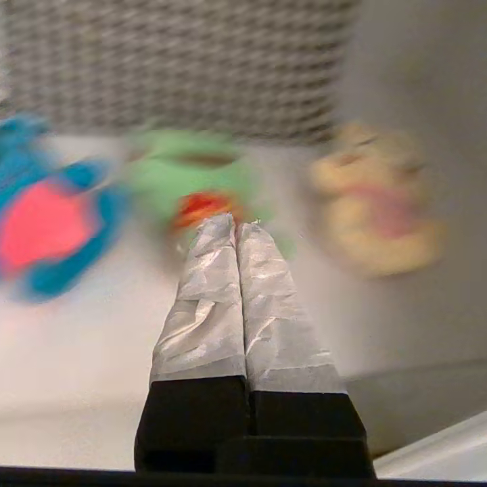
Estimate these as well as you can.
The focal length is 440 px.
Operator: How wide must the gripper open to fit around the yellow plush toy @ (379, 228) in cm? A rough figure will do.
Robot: About 11 centimeters.
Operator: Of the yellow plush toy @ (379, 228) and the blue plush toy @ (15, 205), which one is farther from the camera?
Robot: I think the yellow plush toy.
